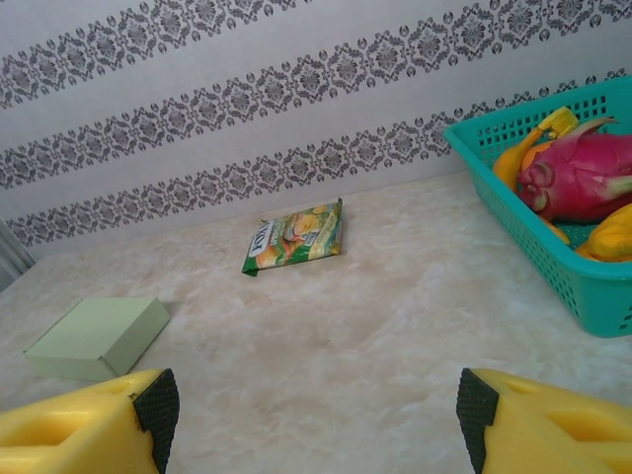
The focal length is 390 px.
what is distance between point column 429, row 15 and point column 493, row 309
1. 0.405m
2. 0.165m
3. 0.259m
1.
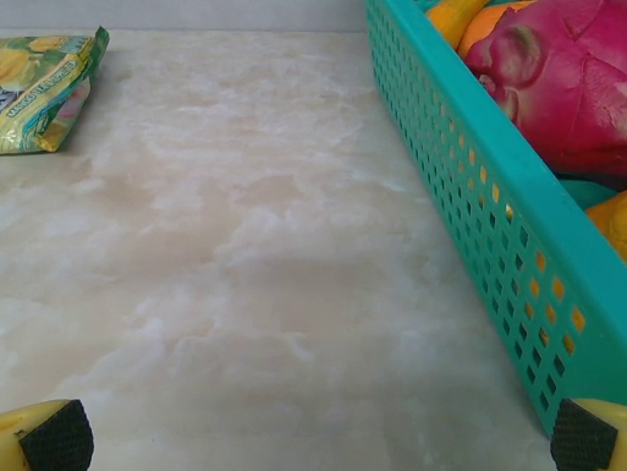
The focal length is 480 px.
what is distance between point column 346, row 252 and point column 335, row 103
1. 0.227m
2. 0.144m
2.
